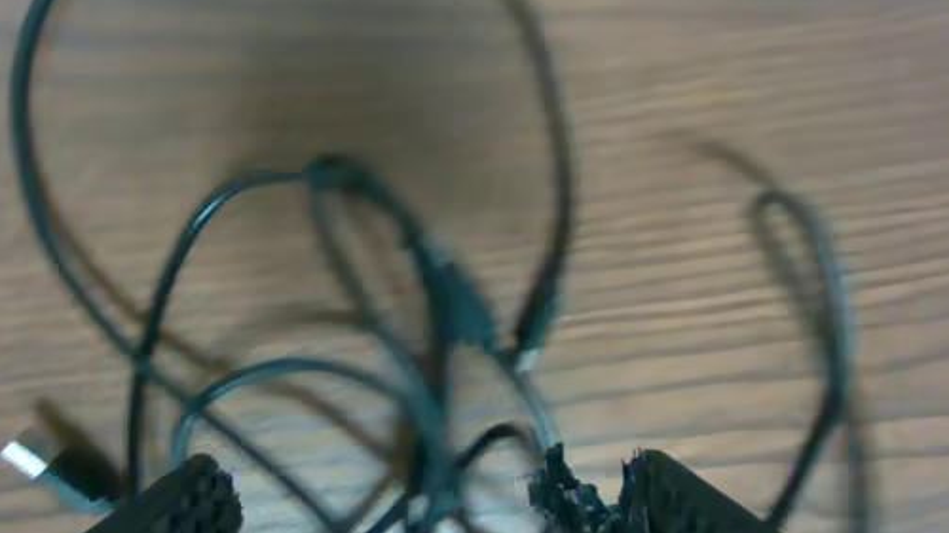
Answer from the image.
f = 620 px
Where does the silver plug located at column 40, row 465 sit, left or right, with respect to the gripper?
left

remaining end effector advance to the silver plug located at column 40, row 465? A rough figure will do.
3 in

